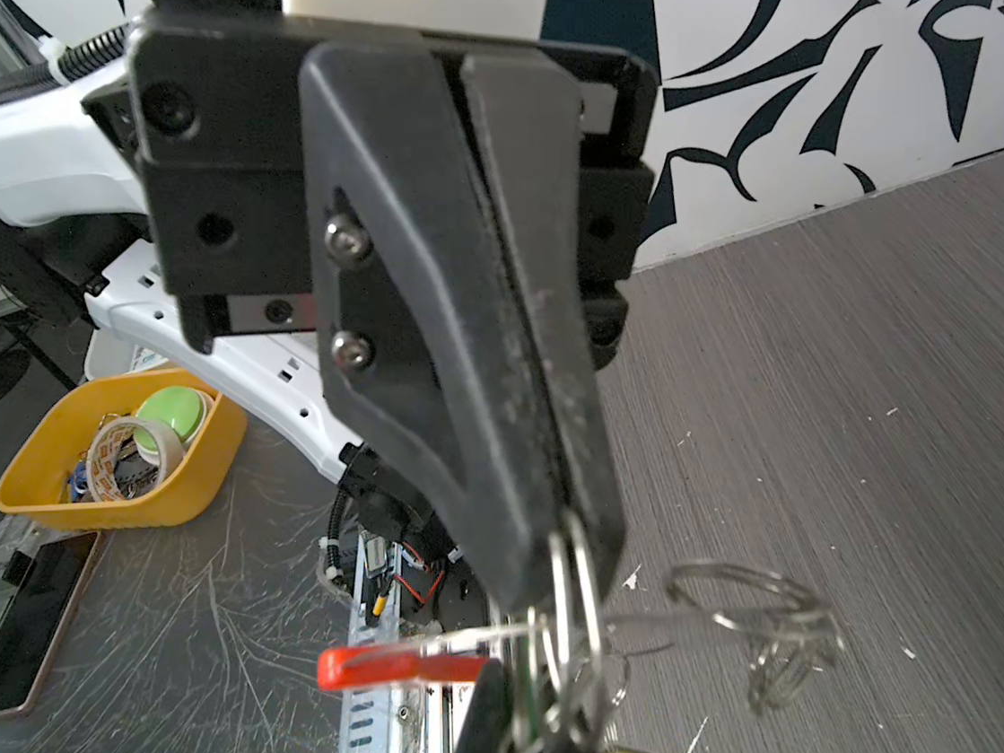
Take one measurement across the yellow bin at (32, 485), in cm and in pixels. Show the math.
Actual size ~ 25.7 cm
Edges: (16, 455), (240, 442)
Size in the image = sqrt((240 - 16)**2 + (455 - 442)**2) = 224 px
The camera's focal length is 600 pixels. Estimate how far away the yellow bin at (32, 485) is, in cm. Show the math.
Depth = focal length * actual size / size in the image = 600 * 25.7 / 224 = 68.8 cm
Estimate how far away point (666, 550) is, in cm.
46.4
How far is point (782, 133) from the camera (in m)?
0.668
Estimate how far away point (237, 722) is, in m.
0.467
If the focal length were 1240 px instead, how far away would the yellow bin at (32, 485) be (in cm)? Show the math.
Depth = focal length * actual size / size in the image = 1240 * 25.7 / 224 = 142.3 cm
